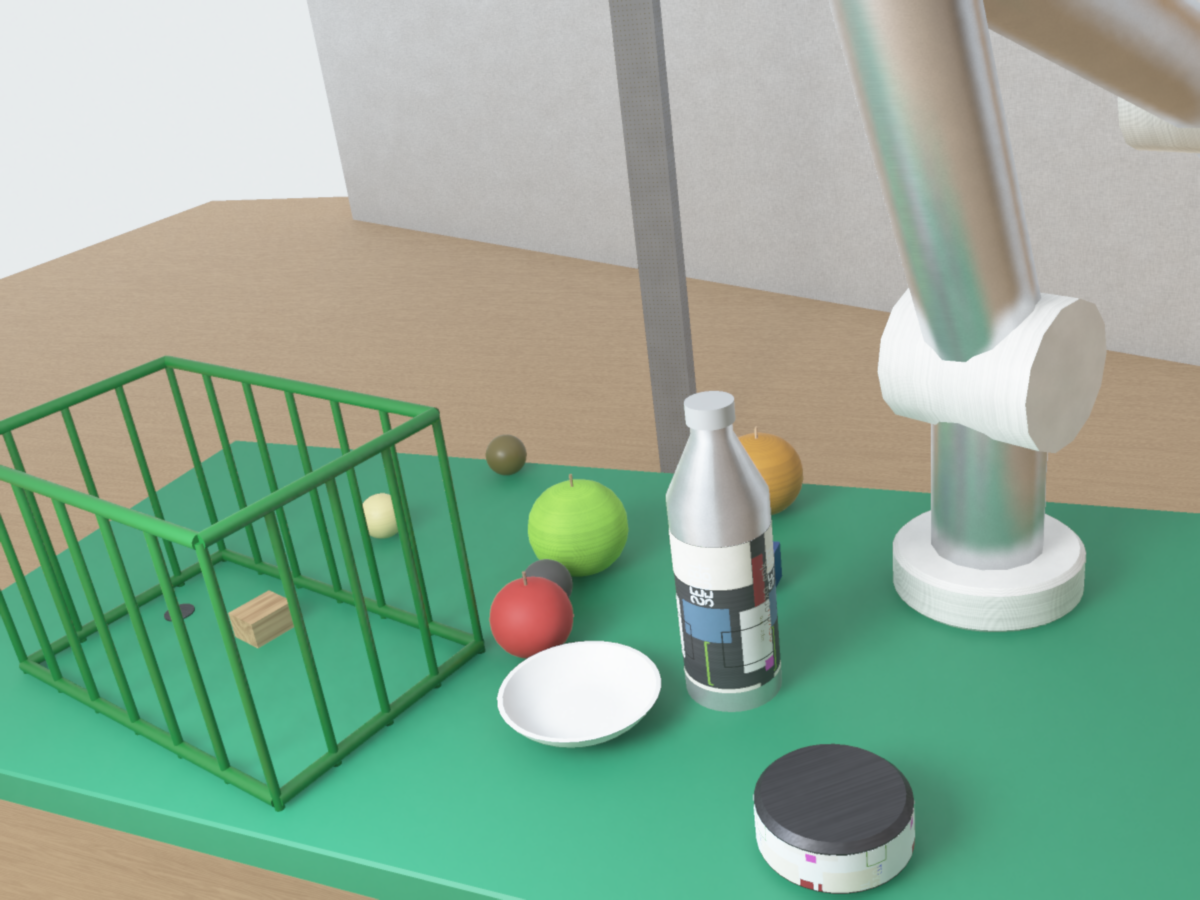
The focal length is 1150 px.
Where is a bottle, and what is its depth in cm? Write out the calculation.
Location: (723, 563)
Endpoints: (706, 391), (739, 710)
Span in the image = √((739 - 706)² + (710 - 391)²) = 321 px
Actual span ≈ 21.1 cm
Depth = focal length × actual span / span in the image = 1150 × 21.1 / 321 = 75.6 cm
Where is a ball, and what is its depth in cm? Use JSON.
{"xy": [380, 516], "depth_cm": 100.4}
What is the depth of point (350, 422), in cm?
322.9
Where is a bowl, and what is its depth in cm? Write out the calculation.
Location: (579, 693)
Endpoints: (498, 694), (657, 694)
Span in the image = 657 - 498 = 159 px
Actual span ≈ 10.5 cm
Depth = focal length × actual span / span in the image = 1150 × 10.5 / 159 = 75.9 cm
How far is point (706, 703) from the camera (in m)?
0.752
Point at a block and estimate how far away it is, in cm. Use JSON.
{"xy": [261, 619], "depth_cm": 88.3}
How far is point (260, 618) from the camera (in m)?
0.883
